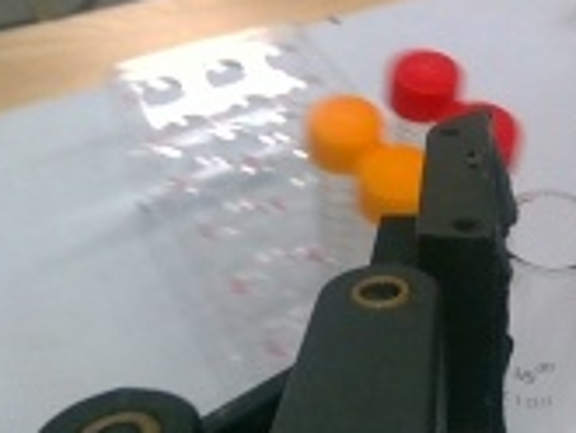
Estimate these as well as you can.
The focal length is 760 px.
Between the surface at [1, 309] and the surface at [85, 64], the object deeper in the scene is the surface at [85, 64].
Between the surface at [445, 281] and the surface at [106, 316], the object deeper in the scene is the surface at [106, 316].
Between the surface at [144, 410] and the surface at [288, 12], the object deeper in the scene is the surface at [288, 12].
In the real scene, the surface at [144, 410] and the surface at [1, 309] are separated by 27.3 cm, point to point.
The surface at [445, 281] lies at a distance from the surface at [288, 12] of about 43.7 cm.
